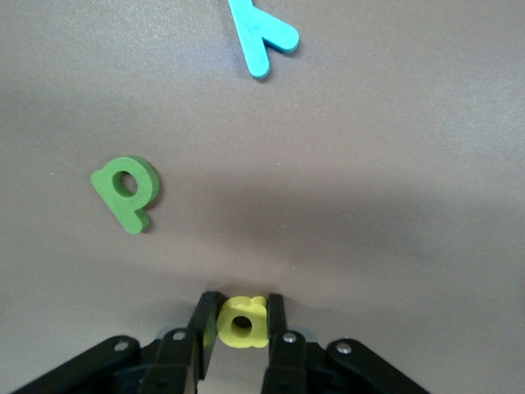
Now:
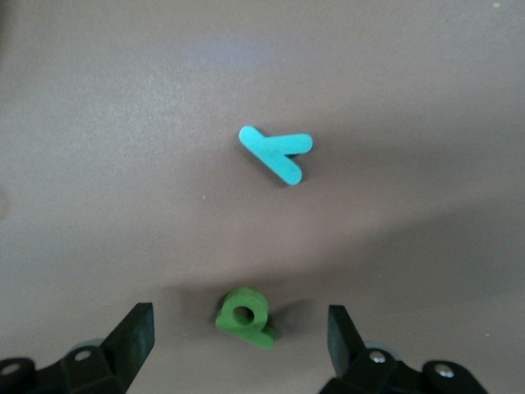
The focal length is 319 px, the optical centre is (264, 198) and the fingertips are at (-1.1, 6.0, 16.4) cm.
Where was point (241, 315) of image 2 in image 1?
[123, 182]
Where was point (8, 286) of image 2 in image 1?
out of view
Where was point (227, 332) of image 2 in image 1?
[99, 192]
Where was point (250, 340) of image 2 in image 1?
[118, 214]
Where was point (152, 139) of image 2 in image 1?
out of view
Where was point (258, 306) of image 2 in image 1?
[146, 183]
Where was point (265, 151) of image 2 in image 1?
[245, 21]
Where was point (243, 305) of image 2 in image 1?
[131, 173]
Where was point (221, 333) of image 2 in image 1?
[92, 191]
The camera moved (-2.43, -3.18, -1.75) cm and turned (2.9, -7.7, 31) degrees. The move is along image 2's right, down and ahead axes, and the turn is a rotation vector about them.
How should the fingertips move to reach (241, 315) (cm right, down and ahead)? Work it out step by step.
Same point in image 1: (123, 182)
Lens distortion: small
Corrected for the turn = (123, 182) rotated by (-2.9, 7.7, -31) degrees = (185, 258)
Shift in y = 258 − 315 = -57 px
Pixels from centre = 258 − 198 = 60 px
Depth = (focal length × move down − pixels from centre × move ahead) / shift = (319 × (-3.18) − 60 × (-1.75)) / (-57) = (-1014.42 − (-105)) / (-57) = -909.42 / (-57) = 16.0 cm
Right of the camera = (x − centre x) × depth / focal length = (241 − 264) × 16.0 / 319 = -1.2 cm
Down from the camera = (y − centre y) × depth / focal length = (315 − 198) × 16.0 / 319 = 5.9 cm
From the fingertips = (right, down, depth) − fingertips = (-1.2, 5.9, 16.0) − (-1.1, 6.0, 16.4) = (-0.1, -0.1, -0.4) cm
Would closing now pinch that exact spot? yes
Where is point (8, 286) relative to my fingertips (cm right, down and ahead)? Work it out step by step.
Same point in image 1: out of view, so can't triangulate
Depth by eye ≈ 17.0 cm
Right of the camera ≈ -13.8 cm
Down from the camera ≈ 4.8 cm
From the fingertips = (right, down, depth) − fingertips = (-13.8, 4.8, 17.0) − (-1.1, 6.0, 16.4) = (-12.7, -1.2, 0.6) cm
Would closing now pinch that exact spot? no
